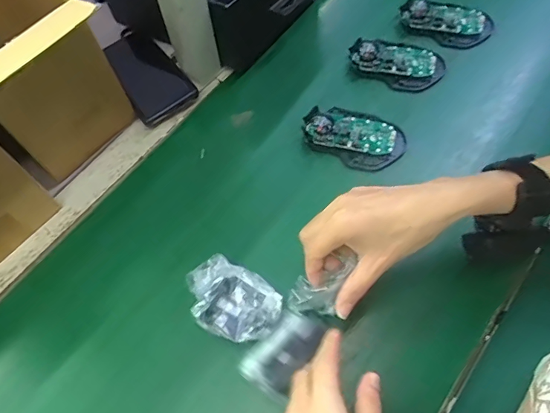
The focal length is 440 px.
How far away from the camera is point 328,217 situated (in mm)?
368

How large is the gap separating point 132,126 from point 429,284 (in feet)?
1.291

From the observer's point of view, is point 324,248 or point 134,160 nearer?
point 324,248

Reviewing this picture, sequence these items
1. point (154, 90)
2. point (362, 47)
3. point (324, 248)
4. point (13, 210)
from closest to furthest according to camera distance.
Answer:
point (324, 248), point (13, 210), point (362, 47), point (154, 90)

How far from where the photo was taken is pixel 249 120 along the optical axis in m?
0.539

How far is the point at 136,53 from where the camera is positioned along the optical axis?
711 millimetres

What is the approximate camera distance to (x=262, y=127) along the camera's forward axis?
1.752 feet

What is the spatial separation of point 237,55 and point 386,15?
22.7cm

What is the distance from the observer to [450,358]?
46.1 cm

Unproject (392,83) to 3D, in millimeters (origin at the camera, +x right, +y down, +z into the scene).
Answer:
(152, -158, 576)

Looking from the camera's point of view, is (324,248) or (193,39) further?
(193,39)

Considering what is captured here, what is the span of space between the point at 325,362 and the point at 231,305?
0.111m

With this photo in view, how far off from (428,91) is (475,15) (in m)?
0.168

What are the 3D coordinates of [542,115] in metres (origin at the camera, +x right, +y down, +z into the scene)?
(0.477, -0.162, 0.807)

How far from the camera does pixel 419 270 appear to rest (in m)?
0.447

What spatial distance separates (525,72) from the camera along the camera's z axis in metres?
0.727

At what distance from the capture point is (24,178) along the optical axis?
438mm

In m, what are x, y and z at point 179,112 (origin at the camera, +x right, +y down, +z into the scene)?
(-0.120, -0.117, 0.550)

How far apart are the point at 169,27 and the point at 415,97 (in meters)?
0.320

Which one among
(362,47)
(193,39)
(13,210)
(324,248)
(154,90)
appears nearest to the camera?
(324,248)

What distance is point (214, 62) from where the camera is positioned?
0.569 meters

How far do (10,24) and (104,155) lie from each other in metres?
0.240

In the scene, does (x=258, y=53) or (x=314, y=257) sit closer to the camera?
(x=314, y=257)
